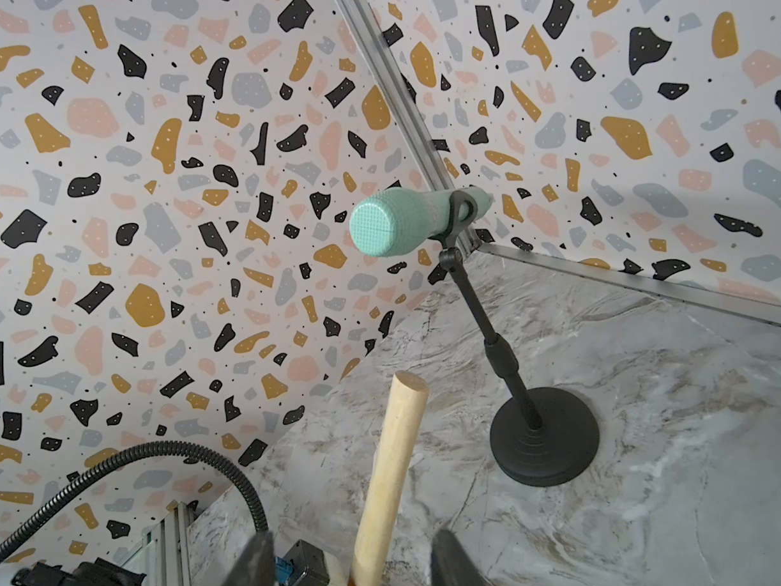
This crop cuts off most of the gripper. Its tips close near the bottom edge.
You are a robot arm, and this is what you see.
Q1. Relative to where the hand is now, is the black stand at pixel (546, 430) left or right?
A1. right

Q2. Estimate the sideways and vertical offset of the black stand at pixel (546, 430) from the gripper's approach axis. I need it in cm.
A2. right by 21 centimetres and down by 24 centimetres

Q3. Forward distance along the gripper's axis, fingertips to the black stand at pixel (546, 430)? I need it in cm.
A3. 31 centimetres

